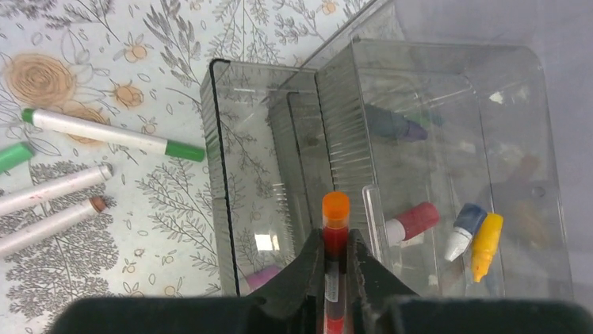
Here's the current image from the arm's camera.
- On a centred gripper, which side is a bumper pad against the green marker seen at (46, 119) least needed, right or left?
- right
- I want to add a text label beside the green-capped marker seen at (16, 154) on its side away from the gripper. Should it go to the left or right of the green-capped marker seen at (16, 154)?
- left
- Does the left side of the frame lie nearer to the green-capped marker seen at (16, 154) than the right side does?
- yes
